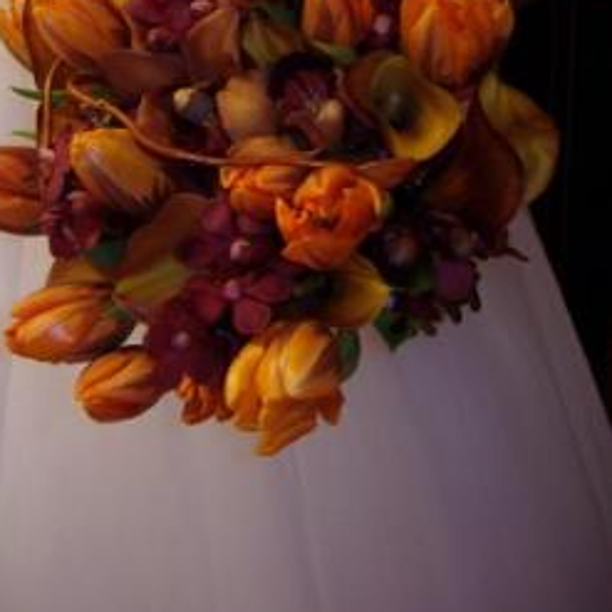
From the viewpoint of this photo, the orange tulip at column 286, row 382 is 74.2 centimetres away.
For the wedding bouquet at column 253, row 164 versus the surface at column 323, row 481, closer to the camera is the wedding bouquet at column 253, row 164.
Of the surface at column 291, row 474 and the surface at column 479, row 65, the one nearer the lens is the surface at column 479, row 65.
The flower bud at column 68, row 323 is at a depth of 80.4 centimetres.
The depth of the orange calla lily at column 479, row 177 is 79.2 centimetres.
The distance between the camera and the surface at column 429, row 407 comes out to 105.4 centimetres.
